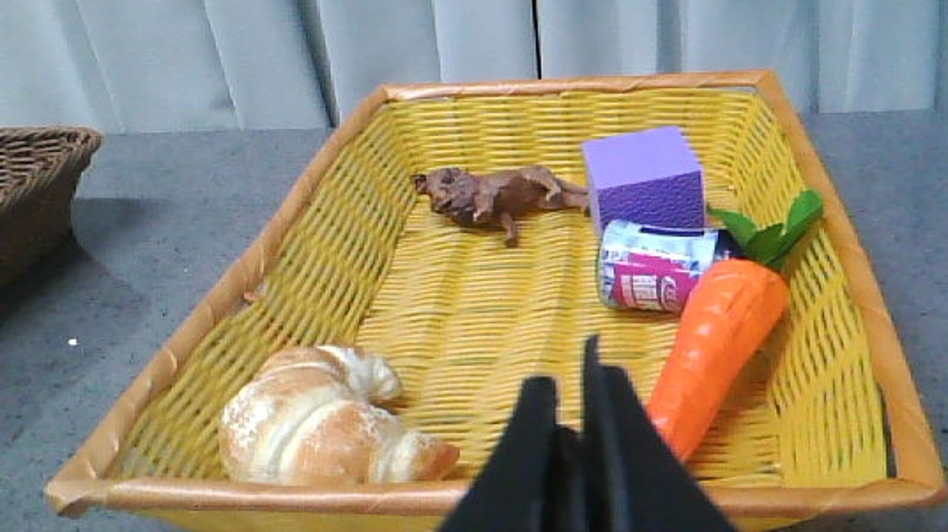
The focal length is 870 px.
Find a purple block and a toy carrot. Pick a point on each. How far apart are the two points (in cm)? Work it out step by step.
Purple block: pixel (646, 175), depth ~ 47.7 cm
Toy carrot: pixel (736, 301), depth ~ 37.9 cm
Gap in the image plane ~ 6.5 cm
Depth gap = 47.7 - 37.9 = 9.8 cm
Straight-line distance = sqrt(gap in the image plane**2 + depth gap**2) = sqrt(6.5**2 + 9.8**2) = 11.8 cm
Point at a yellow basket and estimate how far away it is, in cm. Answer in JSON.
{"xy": [819, 432], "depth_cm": 33.5}
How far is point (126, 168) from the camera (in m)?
0.732
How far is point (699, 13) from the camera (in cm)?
71.0
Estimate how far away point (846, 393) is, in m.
0.331
